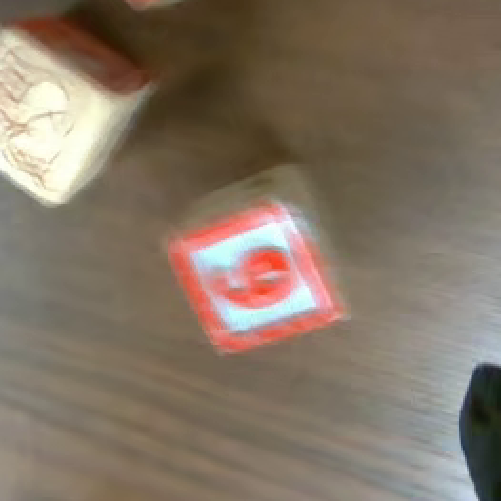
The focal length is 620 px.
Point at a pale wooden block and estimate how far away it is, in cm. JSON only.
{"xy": [56, 96], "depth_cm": 13.4}
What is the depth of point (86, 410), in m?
0.197
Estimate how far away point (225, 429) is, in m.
0.185
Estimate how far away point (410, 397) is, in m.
0.167
